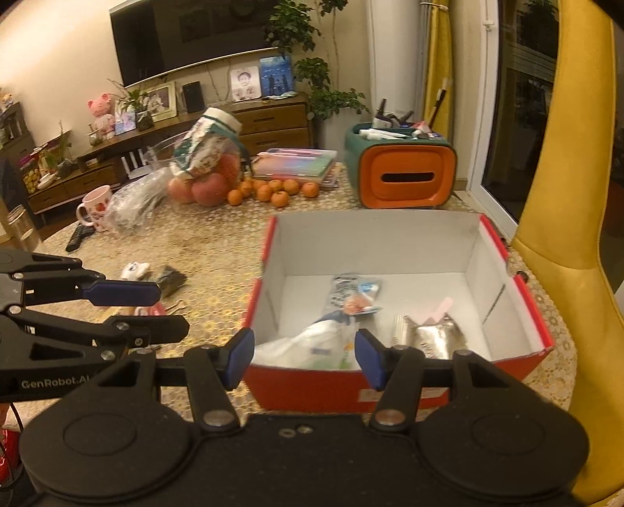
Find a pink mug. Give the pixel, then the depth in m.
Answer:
(96, 209), 0.559 m

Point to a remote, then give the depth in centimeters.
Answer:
(78, 236), 57.7 centimeters

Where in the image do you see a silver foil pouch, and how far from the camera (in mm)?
[433, 335], 277 mm

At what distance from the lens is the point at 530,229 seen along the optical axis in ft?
1.34

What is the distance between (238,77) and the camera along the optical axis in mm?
1593

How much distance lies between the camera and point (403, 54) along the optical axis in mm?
1165

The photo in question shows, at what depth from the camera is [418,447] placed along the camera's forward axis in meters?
0.05

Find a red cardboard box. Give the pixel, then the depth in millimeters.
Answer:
[525,304], 222 millimeters

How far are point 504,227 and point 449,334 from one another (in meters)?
1.23

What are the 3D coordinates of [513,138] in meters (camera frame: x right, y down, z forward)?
(1.208, -0.747, 1.255)

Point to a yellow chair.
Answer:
(569, 195)

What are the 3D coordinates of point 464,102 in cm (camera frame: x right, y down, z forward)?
(82.7, -85.8, 117.3)

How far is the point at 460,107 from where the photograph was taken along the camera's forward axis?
1213 millimetres

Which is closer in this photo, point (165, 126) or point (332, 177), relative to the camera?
point (332, 177)

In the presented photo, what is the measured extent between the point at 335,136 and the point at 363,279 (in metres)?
1.46

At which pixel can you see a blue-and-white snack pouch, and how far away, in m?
(353,293), 0.361 m

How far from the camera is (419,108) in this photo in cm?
132.2

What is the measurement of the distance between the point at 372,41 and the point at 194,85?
3.766 feet

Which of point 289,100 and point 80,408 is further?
point 289,100

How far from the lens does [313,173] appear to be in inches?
22.96

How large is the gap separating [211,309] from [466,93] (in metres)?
1.54

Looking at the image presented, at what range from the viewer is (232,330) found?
1.188 feet
